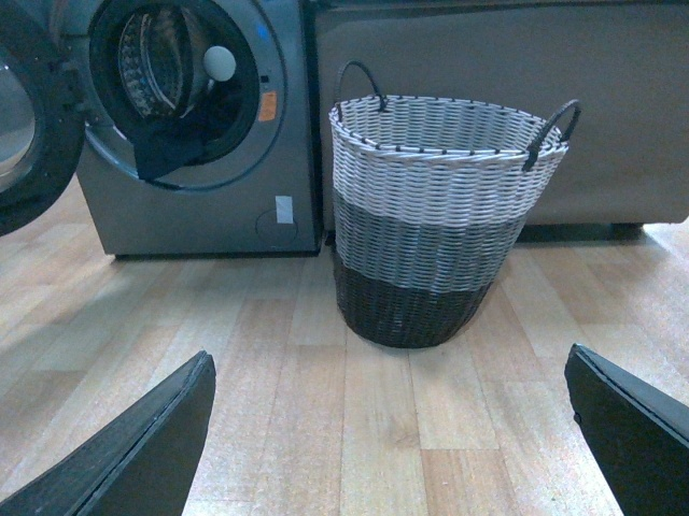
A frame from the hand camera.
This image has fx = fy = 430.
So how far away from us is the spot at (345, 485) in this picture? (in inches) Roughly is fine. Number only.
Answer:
24
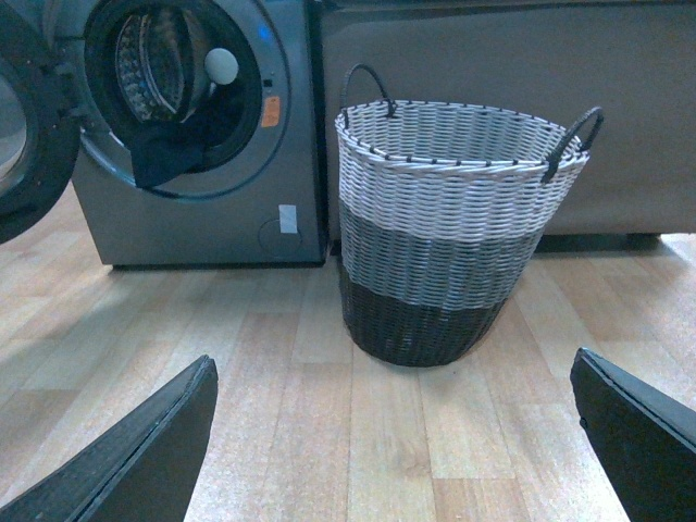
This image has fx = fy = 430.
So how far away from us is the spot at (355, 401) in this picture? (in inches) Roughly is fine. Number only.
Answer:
30
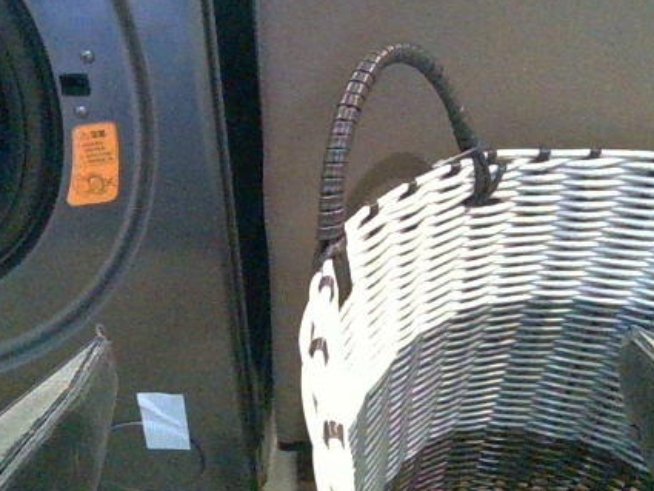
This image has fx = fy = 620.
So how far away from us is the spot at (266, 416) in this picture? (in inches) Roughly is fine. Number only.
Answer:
24
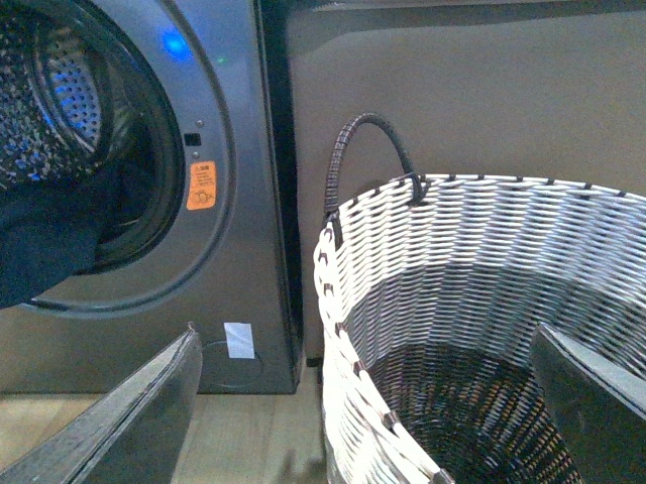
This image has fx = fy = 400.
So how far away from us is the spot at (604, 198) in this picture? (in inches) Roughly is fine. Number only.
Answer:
15
